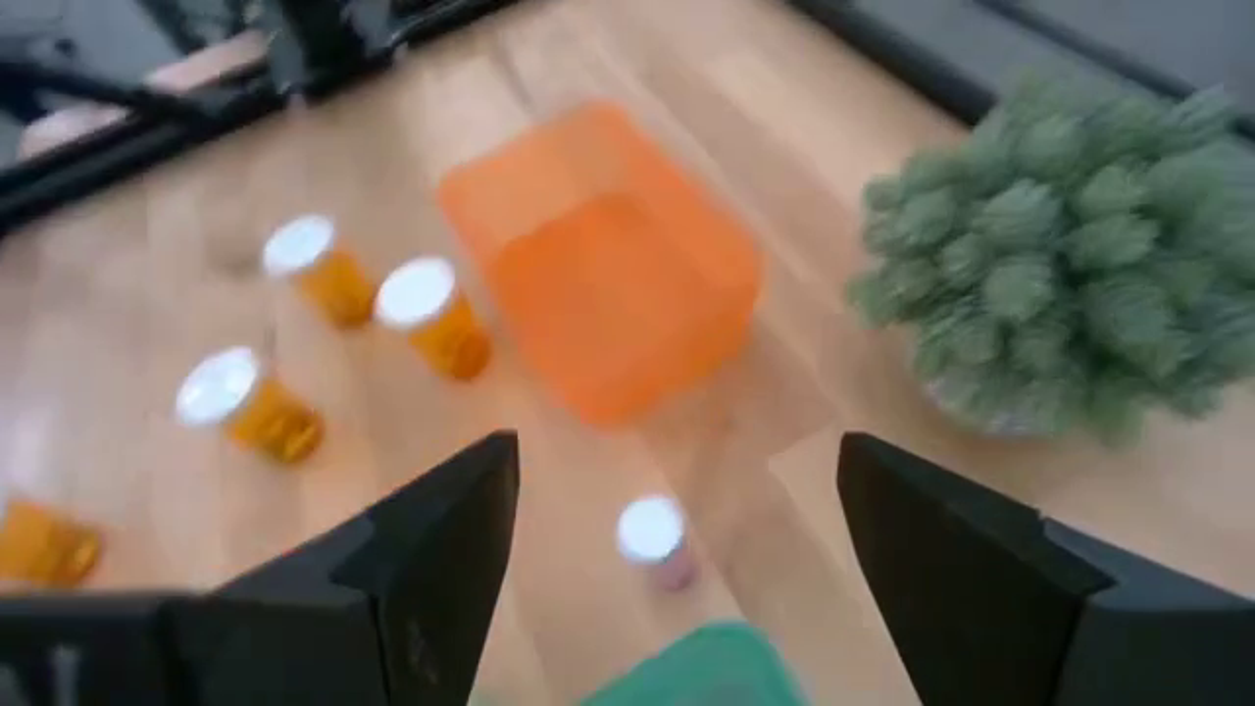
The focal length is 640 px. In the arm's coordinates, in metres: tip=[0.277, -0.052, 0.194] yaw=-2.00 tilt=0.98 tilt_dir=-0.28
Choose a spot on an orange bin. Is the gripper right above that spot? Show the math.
Orange bin: pixel (599, 255)
Spot straight below the gripper: (744, 634)
Offset right in the picture: about -0.075 m
Offset up in the picture: about 0.250 m
Picture right, in the arm's axes = (cos(yaw), sin(yaw)) = (cos(-2.00), sin(-2.00)) = (-0.416, -0.909)
Picture up, in the arm's axes = (-sin(yaw), cos(yaw)) = (0.909, -0.416)
Move = offset right * picture right + offset up * picture up = -0.075 * (-0.416, -0.909) + 0.250 * (0.909, -0.416) = (0.258, -0.036) m
Goal = tip + move = (0.277, -0.052) + (0.258, -0.036) = (0.535, -0.088) m
Distance to move = sqrt(0.258^2 + (-0.036)^2) = 0.260 m
Lined up (within 0.02 m)? 0.260 >= 0.02, so no
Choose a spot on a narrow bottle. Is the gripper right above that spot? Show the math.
Narrow bottle: pixel (646, 532)
Spot straight below the gripper: (744, 634)
Offset right in the picture: about -0.035 m
Offset up in the picture: about 0.039 m
Picture right, in the arm's axes = (cos(yaw), sin(yaw)) = (cos(-2.00), sin(-2.00)) = (-0.416, -0.909)
Picture up, in the arm's axes = (-sin(yaw), cos(yaw)) = (0.909, -0.416)
Move = offset right * picture right + offset up * picture up = -0.035 * (-0.416, -0.909) + 0.039 * (0.909, -0.416) = (0.050, 0.016) m
Goal = tip + move = (0.277, -0.052) + (0.050, 0.016) = (0.327, -0.036) m
Distance to move = sqrt(0.050^2 + 0.016^2) = 0.052 m
Lined up (within 0.02 m)? 0.052 >= 0.02, so no
